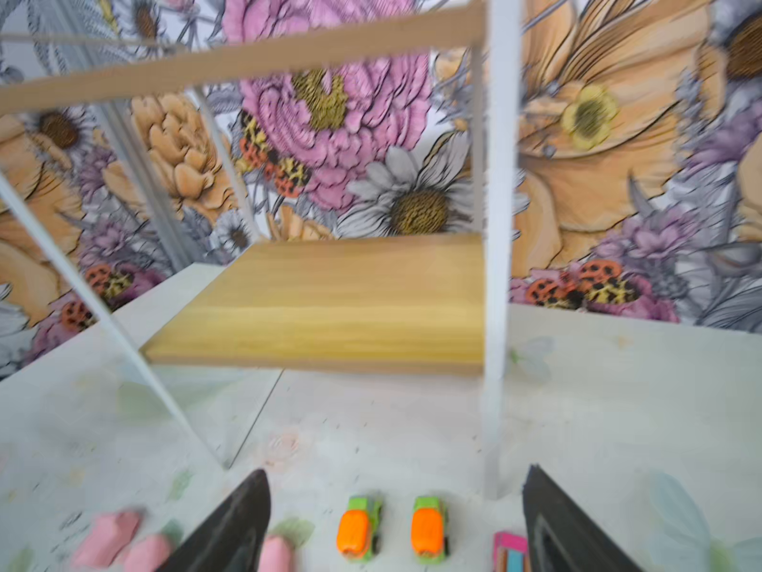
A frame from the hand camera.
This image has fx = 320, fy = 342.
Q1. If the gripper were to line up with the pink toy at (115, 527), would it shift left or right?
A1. It's left for the pink toy at (115, 527).

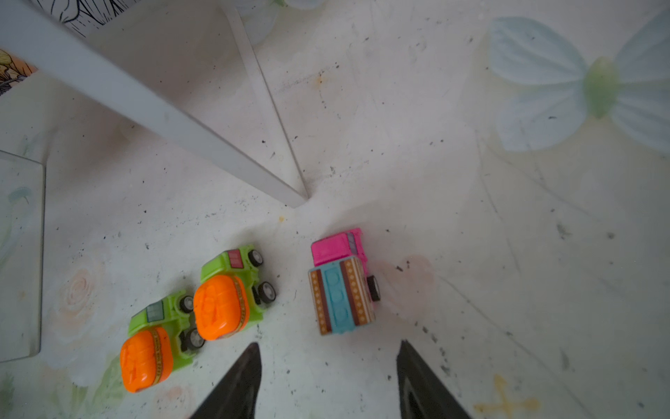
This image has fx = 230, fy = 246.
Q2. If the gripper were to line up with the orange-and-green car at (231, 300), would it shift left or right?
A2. It's left for the orange-and-green car at (231, 300).

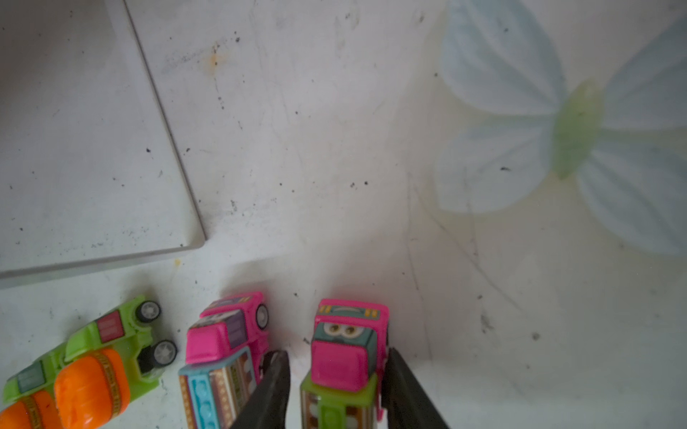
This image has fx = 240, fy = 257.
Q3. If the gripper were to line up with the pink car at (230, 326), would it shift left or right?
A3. It's left for the pink car at (230, 326).

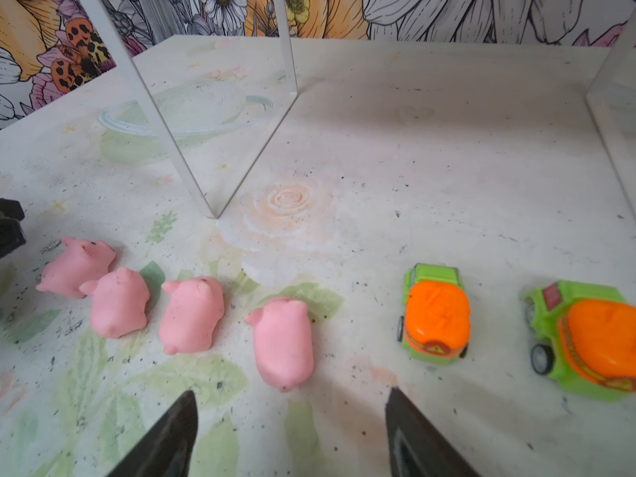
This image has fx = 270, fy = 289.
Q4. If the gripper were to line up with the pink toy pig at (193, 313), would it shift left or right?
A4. It's left for the pink toy pig at (193, 313).

